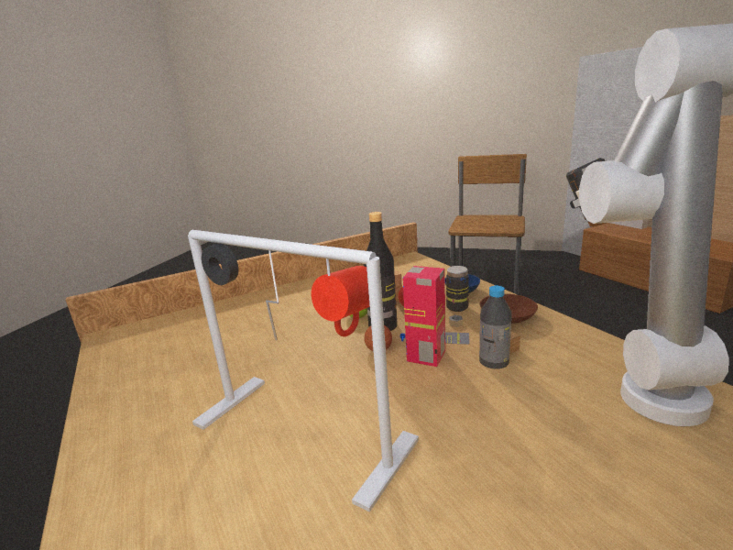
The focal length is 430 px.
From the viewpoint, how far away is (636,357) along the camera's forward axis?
2.474ft

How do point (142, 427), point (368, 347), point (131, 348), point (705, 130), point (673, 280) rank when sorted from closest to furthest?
1. point (705, 130)
2. point (673, 280)
3. point (142, 427)
4. point (368, 347)
5. point (131, 348)

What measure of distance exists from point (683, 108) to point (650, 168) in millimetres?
91

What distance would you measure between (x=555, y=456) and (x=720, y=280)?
7.509ft

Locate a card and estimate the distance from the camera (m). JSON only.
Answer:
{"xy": [457, 338], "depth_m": 1.038}

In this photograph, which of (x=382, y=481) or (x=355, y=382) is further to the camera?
(x=355, y=382)

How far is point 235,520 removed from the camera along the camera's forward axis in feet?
2.017

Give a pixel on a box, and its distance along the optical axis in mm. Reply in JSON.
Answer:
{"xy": [424, 314], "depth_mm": 899}

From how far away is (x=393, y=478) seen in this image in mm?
662

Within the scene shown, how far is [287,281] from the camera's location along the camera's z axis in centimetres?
146.3

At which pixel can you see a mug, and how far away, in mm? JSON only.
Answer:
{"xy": [342, 296], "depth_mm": 596}

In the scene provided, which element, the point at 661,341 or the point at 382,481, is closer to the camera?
the point at 382,481

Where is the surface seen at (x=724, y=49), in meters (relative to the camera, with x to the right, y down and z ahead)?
(0.500, -0.315, 0.600)

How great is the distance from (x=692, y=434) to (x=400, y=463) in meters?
0.479

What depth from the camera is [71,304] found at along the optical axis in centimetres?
117.8

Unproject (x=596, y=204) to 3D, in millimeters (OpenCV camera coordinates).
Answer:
(387, -118, 722)

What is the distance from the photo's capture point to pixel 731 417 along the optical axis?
0.729m

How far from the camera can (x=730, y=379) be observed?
1.824m

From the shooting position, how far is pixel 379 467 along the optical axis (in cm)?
67.1

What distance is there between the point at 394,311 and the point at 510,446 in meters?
0.463
